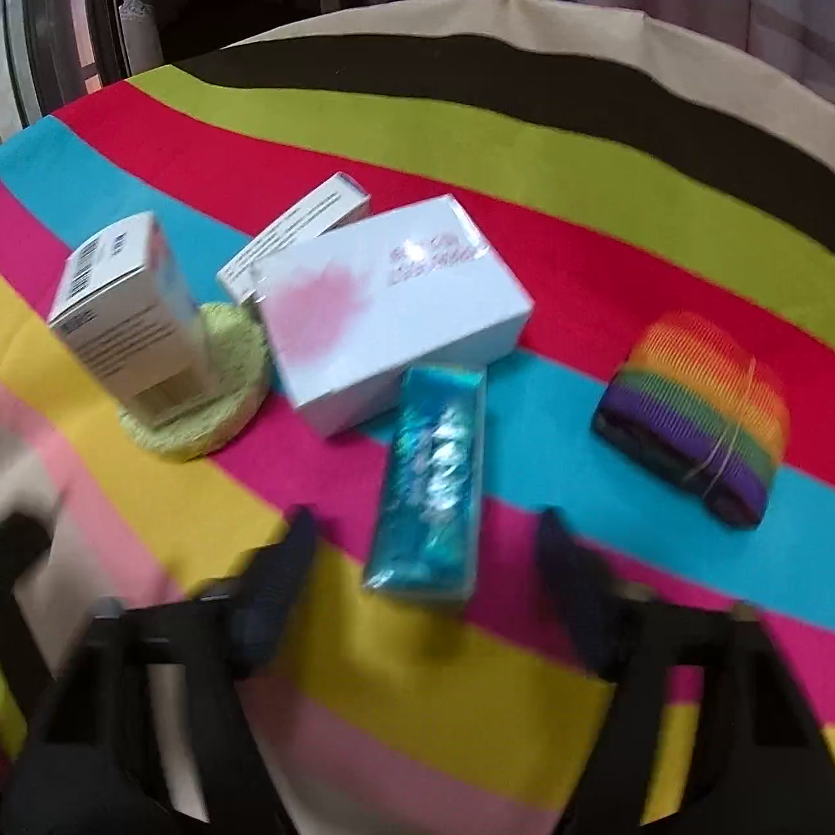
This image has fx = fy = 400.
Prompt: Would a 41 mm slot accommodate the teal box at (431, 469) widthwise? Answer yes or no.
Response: yes

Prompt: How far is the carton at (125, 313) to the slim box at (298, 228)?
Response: 83 mm

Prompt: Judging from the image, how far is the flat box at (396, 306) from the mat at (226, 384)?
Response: 73 mm

